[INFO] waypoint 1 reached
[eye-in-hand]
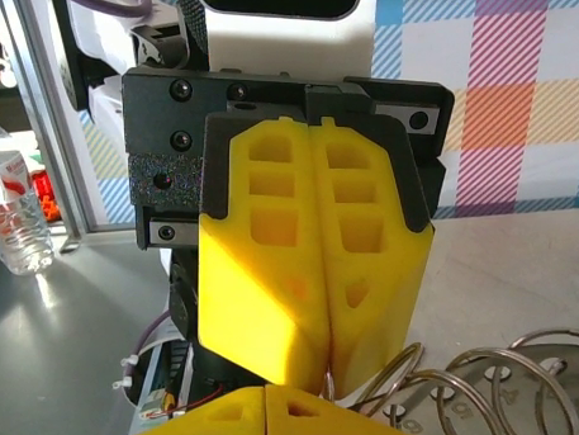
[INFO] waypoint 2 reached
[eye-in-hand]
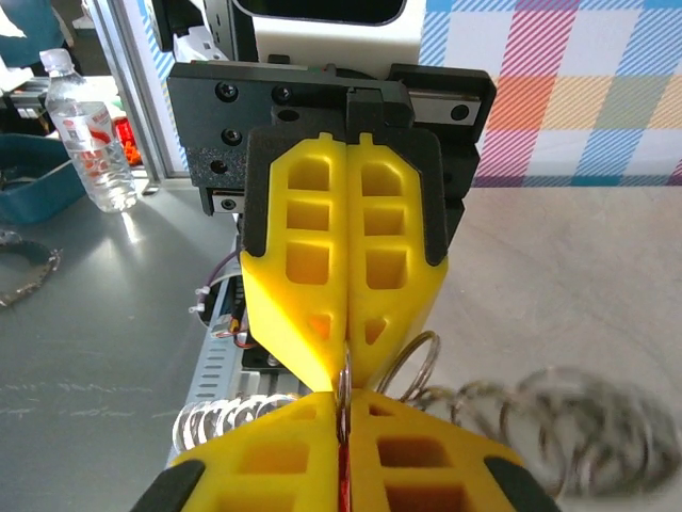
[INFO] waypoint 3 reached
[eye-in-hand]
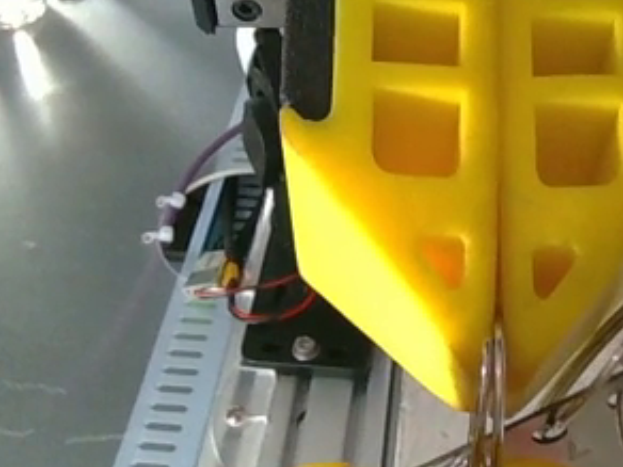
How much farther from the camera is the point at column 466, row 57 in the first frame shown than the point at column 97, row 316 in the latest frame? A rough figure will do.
6 in
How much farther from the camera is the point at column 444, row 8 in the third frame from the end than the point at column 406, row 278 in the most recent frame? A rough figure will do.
21 in
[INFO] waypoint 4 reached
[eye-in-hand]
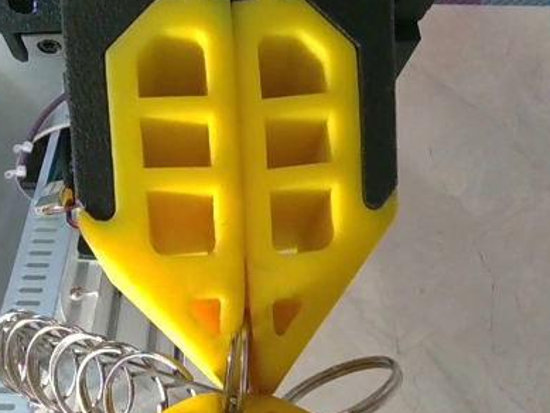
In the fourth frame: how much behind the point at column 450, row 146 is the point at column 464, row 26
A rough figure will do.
around 5 in
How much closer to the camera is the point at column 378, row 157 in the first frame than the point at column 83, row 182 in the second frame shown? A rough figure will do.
20 in
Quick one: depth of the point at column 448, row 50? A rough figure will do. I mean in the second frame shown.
around 24 in
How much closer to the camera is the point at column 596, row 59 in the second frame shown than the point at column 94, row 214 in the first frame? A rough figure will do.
5 in
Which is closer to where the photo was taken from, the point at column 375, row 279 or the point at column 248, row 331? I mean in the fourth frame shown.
the point at column 248, row 331
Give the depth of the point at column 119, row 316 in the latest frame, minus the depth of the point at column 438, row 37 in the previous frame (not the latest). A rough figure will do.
12 in
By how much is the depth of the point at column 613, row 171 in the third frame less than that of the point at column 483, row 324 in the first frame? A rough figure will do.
16 in
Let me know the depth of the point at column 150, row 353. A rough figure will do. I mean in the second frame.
around 18 in
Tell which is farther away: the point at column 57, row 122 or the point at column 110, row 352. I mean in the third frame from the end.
the point at column 57, row 122
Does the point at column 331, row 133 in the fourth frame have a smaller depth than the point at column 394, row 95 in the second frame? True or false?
true
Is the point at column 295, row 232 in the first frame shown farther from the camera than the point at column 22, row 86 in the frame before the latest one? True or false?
false
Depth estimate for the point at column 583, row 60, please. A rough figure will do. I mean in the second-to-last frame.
around 4 in
